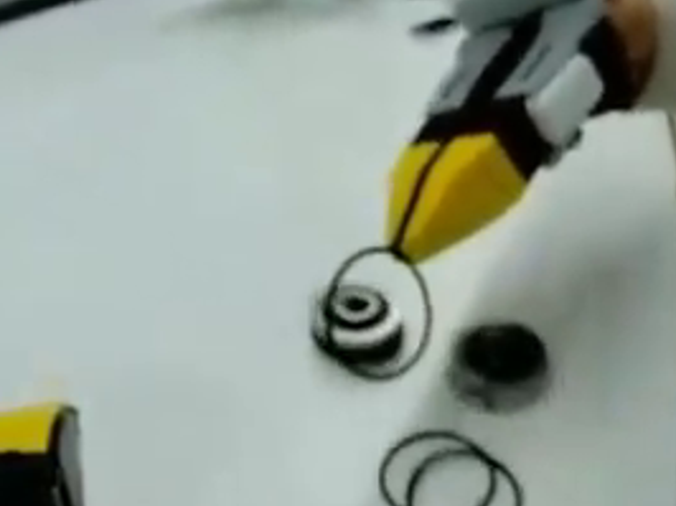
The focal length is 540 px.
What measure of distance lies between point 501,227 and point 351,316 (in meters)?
0.14

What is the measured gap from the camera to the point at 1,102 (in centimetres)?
52.3

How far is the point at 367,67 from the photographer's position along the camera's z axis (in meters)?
0.58

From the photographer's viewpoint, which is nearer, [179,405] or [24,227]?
[179,405]

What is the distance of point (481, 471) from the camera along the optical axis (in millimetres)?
194

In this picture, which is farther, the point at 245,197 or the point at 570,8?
the point at 245,197

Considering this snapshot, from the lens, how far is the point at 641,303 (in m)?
0.26

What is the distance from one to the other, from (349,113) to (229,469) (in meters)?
0.35

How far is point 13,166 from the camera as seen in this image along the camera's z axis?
0.40 meters

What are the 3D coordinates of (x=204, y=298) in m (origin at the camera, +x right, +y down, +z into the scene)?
(-0.070, 0.025, 0.277)

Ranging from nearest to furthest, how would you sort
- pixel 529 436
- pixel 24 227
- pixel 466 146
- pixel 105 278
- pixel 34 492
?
1. pixel 34 492
2. pixel 466 146
3. pixel 529 436
4. pixel 105 278
5. pixel 24 227

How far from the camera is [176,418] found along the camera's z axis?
21.6 cm

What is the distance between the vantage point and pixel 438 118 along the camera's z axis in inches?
8.61

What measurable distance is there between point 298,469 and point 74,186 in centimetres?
28.0

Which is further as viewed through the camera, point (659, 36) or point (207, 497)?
point (659, 36)

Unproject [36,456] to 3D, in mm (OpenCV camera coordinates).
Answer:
(-54, 39, 82)

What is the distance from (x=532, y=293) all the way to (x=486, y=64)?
125 millimetres

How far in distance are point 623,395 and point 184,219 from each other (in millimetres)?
271

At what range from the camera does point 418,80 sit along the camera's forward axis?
547 millimetres

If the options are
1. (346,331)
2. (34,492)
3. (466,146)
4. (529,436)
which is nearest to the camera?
(34,492)

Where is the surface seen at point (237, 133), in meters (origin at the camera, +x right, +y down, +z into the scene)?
(-0.085, -0.099, 0.442)

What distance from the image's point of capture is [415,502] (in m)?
0.18

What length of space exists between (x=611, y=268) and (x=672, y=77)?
11.5cm
